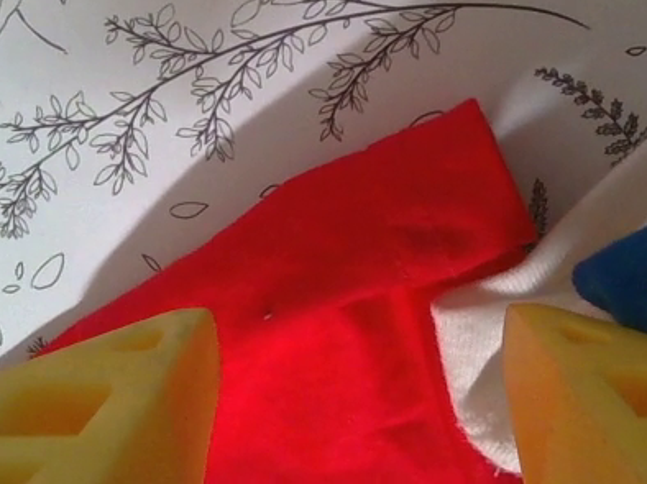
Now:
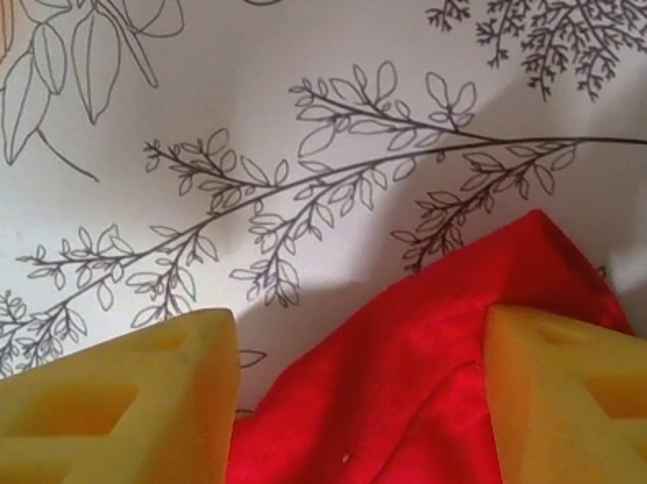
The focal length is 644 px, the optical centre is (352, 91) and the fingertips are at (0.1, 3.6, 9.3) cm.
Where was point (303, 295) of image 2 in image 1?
[238, 149]
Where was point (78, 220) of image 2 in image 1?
[49, 89]
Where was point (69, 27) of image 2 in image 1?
out of view
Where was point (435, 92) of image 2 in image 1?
out of view
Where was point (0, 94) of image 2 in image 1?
out of view
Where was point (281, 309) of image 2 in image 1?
[219, 162]
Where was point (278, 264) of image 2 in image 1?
[216, 123]
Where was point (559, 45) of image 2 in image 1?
out of view
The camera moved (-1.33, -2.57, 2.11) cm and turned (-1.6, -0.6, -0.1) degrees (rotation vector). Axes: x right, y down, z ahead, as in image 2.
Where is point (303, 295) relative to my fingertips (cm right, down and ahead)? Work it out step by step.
Match in image 1: (238, 149)
Lens distortion: small
With the camera's turn undone = (238, 149) rotated by (1.6, 0.6, 0.1) degrees = (245, 131)
Disparity in y = 131 − 295 = -164 px
Pixels from centre = 131 − 91 = 40 px
Depth = (focal length × move down − pixels from centre × move ahead) ÷ disparity = (644 × (-2.57) − 40 × 2.11) ÷ (-164) = (-1655.08 − 84.4) ÷ (-164) = -1739.48 ÷ (-164) = 10.6 cm
Right of the camera = (x − centre x) × depth ÷ focal length = (303 − 352) × 10.6 ÷ 644 = -0.8 cm
Down from the camera = (y − centre y) × depth ÷ focal length = (295 − 91) × 10.6 ÷ 644 = 3.4 cm
From the fingertips = (right, down, depth) − fingertips = (-0.8, 3.4, 10.6) − (0.1, 3.6, 9.3) = (-0.9, -0.2, 1.3) cm
Between the fingers? maybe
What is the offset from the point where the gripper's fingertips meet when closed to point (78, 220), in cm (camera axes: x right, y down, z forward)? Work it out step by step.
Match in image 1: (49, 89)
Lens distortion: small
With the camera's turn undone = (49, 89) rotated by (1.6, 0.6, 0.1) degrees = (57, 71)
Disparity in y = 71 − 220 = -149 px
Pixels from centre = 71 − 91 = -20 px
Depth = (focal length × move down − pixels from centre × move ahead) ÷ disparity = (644 × (-2.57) − (-20) × 2.11) ÷ (-149) = (-1655.08 − (-42.2)) ÷ (-149) = -1612.88 ÷ (-149) = 10.8 cm
Right of the camera = (x − centre x) × depth ÷ focal length = (78 − 352) × 10.8 ÷ 644 = -4.6 cm
Down from the camera = (y − centre y) × depth ÷ focal length = (220 − 91) × 10.8 ÷ 644 = 2.2 cm
From the fingertips = (right, down, depth) − fingertips = (-4.6, 2.2, 10.8) − (0.1, 3.6, 9.3) = (-4.7, -1.4, 1.5) cm
Between the fingers? no
